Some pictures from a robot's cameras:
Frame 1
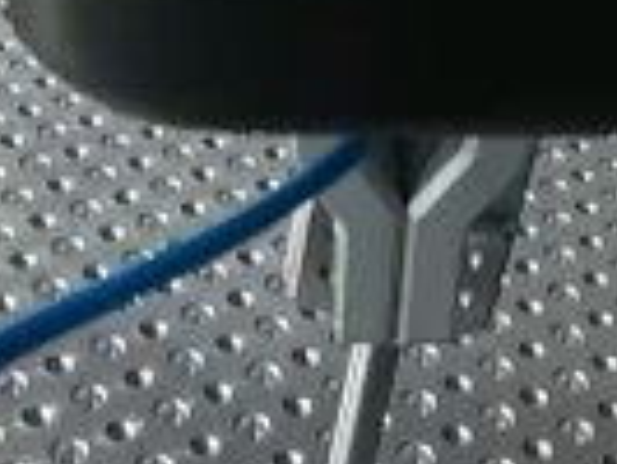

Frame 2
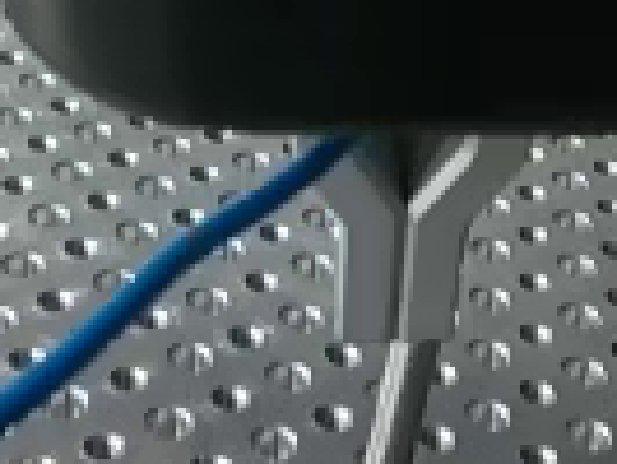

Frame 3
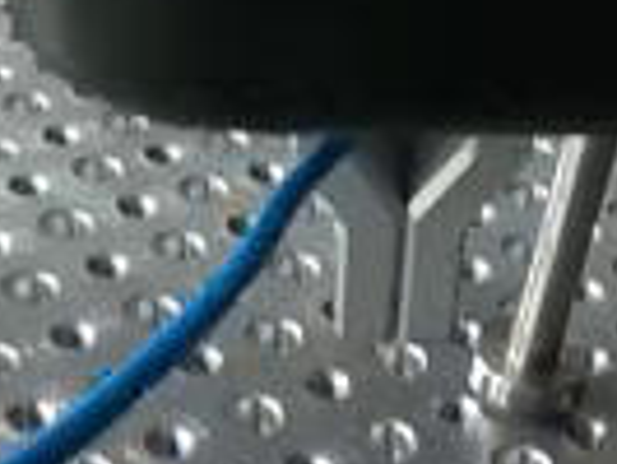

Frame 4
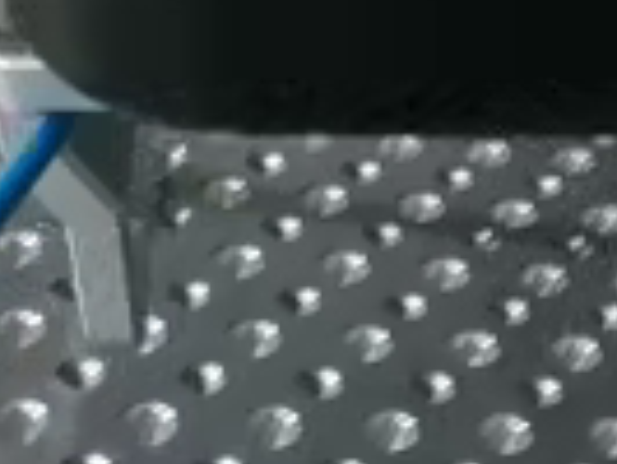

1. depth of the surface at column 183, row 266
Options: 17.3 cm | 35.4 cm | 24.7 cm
24.7 cm
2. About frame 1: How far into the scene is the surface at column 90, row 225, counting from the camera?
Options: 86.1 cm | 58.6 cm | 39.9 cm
39.9 cm
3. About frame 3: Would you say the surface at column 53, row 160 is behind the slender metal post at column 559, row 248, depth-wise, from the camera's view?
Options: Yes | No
Yes
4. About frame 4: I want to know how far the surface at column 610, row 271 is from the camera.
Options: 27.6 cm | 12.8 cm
27.6 cm
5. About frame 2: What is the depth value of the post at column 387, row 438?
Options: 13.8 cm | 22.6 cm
22.6 cm
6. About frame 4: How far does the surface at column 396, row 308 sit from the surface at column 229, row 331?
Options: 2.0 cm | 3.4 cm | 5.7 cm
3.4 cm
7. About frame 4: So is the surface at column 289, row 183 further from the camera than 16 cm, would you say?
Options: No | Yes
Yes
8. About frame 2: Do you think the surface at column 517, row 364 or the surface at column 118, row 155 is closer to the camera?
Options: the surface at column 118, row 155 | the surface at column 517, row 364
the surface at column 517, row 364
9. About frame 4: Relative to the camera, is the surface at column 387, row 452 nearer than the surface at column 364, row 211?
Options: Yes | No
Yes
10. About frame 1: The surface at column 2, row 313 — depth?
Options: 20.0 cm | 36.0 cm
36.0 cm
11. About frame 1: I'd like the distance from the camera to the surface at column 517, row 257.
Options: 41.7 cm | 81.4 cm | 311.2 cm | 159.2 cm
41.7 cm
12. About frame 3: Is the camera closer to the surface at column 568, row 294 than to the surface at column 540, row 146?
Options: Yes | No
Yes
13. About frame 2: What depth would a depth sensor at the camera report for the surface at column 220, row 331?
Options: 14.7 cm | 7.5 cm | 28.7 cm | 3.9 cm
28.7 cm
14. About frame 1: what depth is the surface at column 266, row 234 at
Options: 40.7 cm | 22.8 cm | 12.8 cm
40.7 cm
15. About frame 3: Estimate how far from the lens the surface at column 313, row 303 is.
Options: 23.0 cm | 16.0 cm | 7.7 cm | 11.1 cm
23.0 cm
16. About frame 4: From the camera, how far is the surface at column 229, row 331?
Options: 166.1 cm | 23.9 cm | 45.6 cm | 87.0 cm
23.9 cm
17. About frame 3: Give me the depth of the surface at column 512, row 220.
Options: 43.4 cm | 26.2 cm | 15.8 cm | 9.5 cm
26.2 cm
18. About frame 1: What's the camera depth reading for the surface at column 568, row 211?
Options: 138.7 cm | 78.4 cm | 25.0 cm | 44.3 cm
44.3 cm
